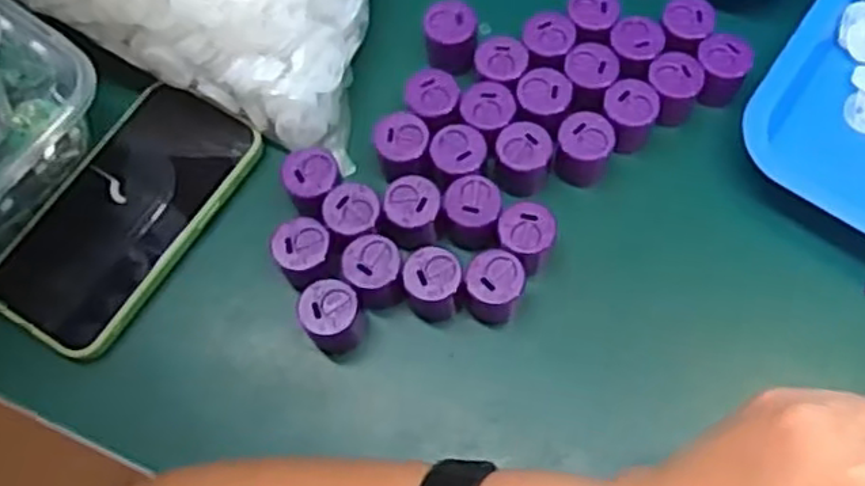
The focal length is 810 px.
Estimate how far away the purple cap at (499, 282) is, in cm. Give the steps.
Edge pixels: (495, 248), (495, 325)
Actual size ≈ 3.8 cm
Size in the image = 325 - 248 = 77 px
Distance = focal length × actual size / size in the image = 810 × 3.8 / 77 = 40.0 cm
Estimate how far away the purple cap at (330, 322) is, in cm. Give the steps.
Edge pixels: (332, 278), (332, 357)
Actual size ≈ 3.8 cm
Size in the image = 357 - 278 = 79 px
Distance = focal length × actual size / size in the image = 810 × 3.8 / 79 = 39.0 cm
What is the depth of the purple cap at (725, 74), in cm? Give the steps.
Edge pixels: (723, 32), (723, 106)
Actual size ≈ 4.0 cm
Size in the image = 106 - 32 = 74 px
Distance = focal length × actual size / size in the image = 810 × 4.0 / 74 = 43.8 cm
